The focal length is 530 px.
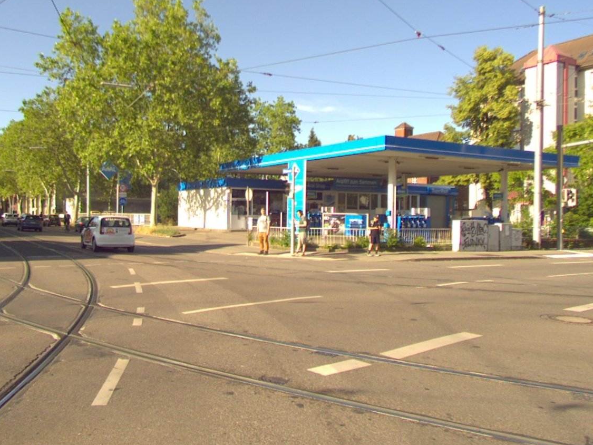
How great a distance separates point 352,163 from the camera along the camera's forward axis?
33764 mm

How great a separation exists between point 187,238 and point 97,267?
19492mm

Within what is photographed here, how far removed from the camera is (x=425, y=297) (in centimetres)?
953

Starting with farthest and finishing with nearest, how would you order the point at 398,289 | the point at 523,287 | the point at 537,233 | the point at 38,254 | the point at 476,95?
the point at 476,95 > the point at 537,233 > the point at 38,254 > the point at 523,287 > the point at 398,289

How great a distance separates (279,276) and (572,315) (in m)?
5.97

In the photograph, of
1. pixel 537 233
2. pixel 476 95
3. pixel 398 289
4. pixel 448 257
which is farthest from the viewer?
pixel 476 95

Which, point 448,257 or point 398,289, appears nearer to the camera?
point 398,289

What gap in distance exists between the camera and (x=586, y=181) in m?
46.2

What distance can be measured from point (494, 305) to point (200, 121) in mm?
26396

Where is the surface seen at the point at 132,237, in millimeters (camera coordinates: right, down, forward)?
(-6340, 576, 19626)

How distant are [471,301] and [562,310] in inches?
49.5

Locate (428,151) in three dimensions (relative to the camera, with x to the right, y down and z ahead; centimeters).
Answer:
(647, -346, 2741)

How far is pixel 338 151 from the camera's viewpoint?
28568 mm

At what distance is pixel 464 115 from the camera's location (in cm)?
6029

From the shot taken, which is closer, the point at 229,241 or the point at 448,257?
the point at 448,257

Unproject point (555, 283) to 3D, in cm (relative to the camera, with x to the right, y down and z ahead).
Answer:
(553, 127, 1245)

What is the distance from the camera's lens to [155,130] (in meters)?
32.1

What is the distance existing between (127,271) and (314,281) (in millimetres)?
4556

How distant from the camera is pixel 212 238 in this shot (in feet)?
107

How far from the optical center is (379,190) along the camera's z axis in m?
47.9

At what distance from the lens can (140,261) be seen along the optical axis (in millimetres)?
15675

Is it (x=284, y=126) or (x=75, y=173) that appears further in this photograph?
(x=284, y=126)

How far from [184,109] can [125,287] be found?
24160mm
